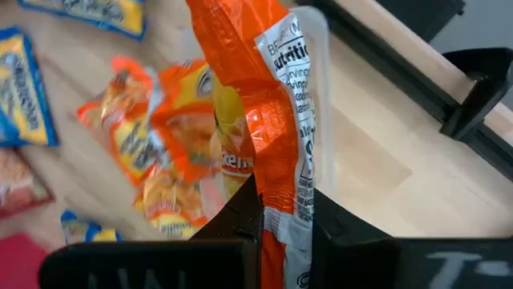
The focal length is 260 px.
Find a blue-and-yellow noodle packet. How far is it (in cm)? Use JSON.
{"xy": [26, 117], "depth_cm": 33.4}
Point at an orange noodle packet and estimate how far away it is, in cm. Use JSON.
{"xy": [252, 39], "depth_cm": 7.6}
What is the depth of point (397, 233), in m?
0.292
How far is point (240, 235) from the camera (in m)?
0.060
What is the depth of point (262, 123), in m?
0.081
